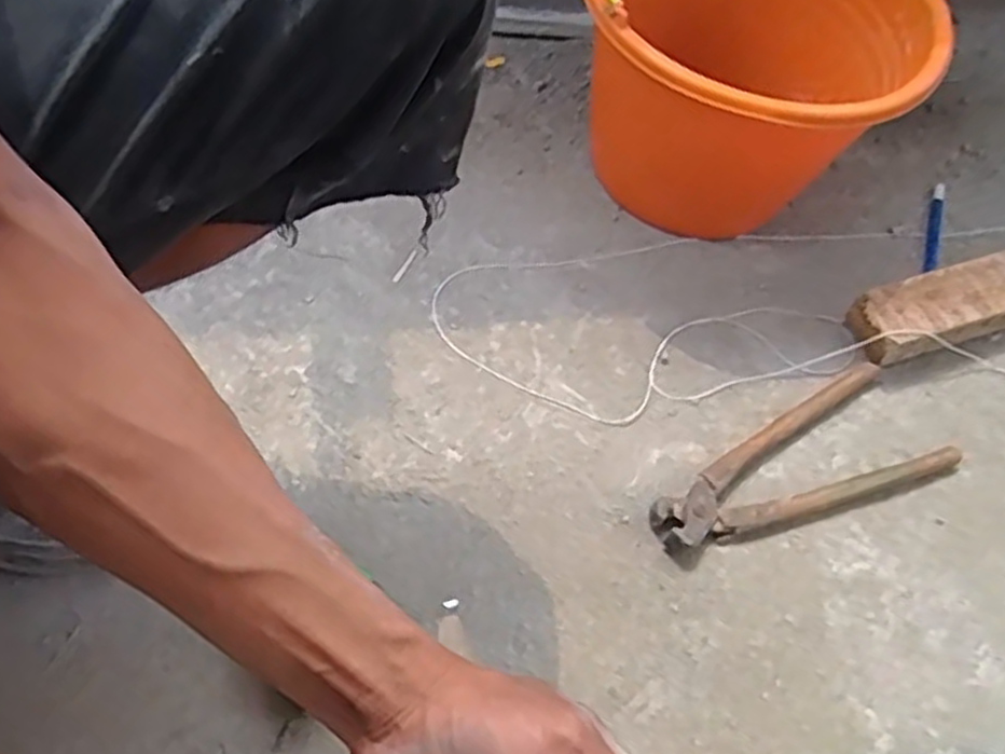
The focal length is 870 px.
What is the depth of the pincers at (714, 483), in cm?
64.4
